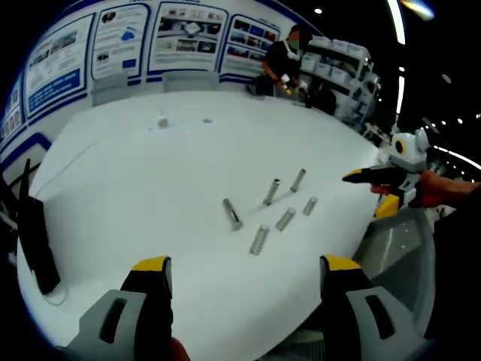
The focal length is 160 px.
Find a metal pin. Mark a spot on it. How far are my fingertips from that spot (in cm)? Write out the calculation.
Where the fingertips would meet: at (247, 259), depth: about 11.6 cm
Metal pin: at (237, 225), depth: about 25.4 cm
Ahead = object depth - fingertip depth = 25.4 - 11.6 = 13.8 cm
Right of the fingertips: about -1.2 cm
Down from the fingertips: about 0.8 cm
Total distance = sqrt(ahead^2 + right^2 + down^2) = sqrt(13.8^2 + (-1.2)^2 + 0.8^2) = 13.9 cm
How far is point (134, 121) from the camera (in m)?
0.457
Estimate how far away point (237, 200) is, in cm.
29.7
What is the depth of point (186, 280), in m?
0.171
